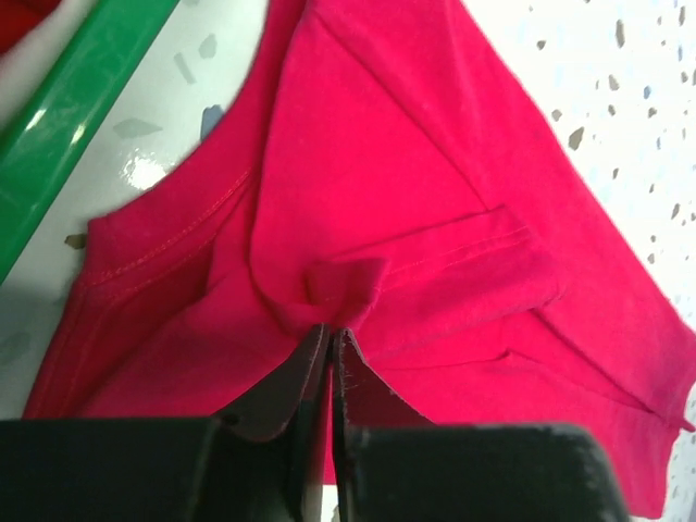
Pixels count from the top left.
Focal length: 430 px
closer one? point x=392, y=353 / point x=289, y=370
That's point x=289, y=370.
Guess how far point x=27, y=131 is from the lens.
Roughly 79 millimetres.
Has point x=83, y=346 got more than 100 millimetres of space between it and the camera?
Yes.
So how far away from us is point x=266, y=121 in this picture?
Depth: 171 millimetres.
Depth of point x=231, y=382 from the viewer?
Roughly 168 millimetres.
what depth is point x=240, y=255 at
I'd say 171 millimetres.
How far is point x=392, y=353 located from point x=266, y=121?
Roughly 125 millimetres.
